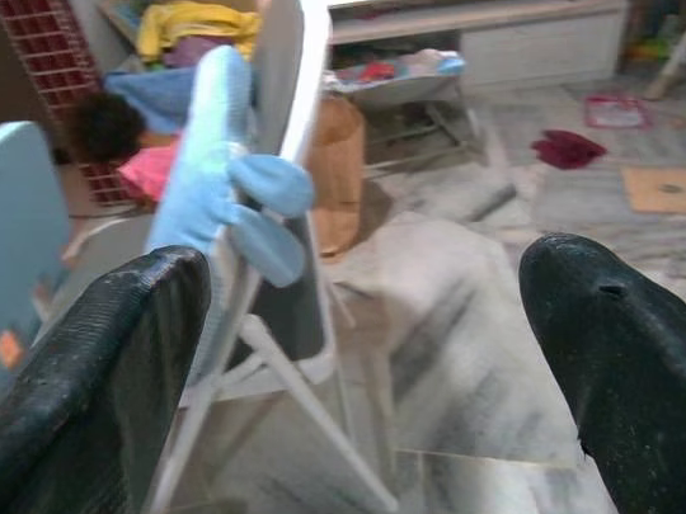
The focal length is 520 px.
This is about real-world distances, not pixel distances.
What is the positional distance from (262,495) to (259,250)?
2.085 ft

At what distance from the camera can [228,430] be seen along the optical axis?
100.0 centimetres

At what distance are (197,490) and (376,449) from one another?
32.5cm

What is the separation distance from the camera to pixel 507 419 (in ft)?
3.110

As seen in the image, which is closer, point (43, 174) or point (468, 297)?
point (43, 174)

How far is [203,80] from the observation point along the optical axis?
587 millimetres

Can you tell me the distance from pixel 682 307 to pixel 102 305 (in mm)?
79

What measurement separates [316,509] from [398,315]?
45.1 cm

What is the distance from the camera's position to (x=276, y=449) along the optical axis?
958 millimetres

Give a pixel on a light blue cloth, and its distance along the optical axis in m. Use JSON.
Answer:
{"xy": [226, 179], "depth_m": 0.426}

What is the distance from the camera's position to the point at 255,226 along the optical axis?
420 millimetres

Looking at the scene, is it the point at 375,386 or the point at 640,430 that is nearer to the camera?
the point at 640,430

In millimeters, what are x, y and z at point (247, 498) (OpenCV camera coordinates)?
(-166, 416, 898)

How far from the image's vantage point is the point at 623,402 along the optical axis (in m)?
0.069

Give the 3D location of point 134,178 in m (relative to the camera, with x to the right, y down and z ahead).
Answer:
(-0.491, -0.185, 1.200)

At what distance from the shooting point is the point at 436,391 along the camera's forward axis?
3.311 feet

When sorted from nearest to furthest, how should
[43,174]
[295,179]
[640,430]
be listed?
[640,430] < [295,179] < [43,174]

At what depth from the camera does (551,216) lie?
4.502ft
